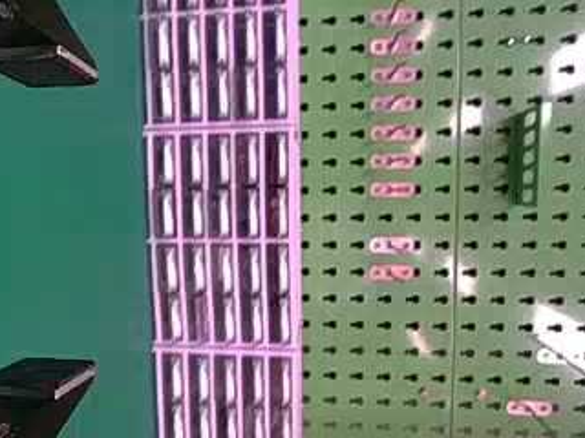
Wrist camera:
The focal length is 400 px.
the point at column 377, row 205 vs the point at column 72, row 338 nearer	The point at column 72, row 338.
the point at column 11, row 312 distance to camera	33.4 cm.
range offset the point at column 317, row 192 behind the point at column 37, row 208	35.1 cm.
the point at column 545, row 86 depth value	67.3 cm.
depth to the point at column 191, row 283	59.3 cm.
